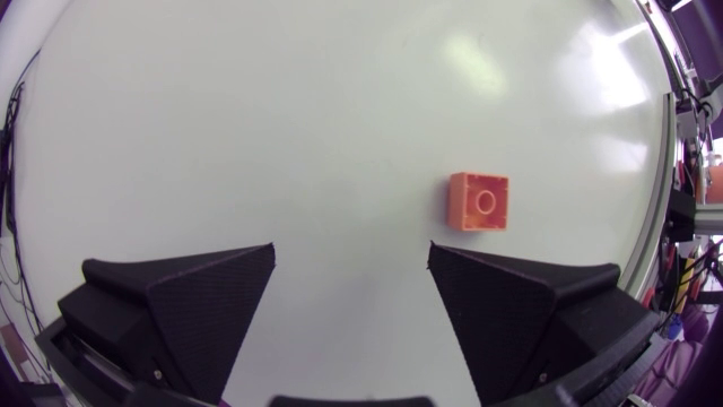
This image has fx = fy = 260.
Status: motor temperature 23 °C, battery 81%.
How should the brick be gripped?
Center the open jaws around the brick and close them gently on two opposite sides.
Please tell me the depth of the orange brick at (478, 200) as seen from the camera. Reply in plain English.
Looking through the camera, the orange brick at (478, 200) is about 135 mm away.
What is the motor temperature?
The motor temperature is 23 °C.
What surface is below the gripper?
A glossy white tabletop
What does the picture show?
A wrist-camera view shows two black gripper fingers open above a white surface with a small orange plastic brick lying hollow side up.
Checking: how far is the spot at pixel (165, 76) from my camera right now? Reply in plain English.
The spot at pixel (165, 76) has a depth from the camera of 144 mm.
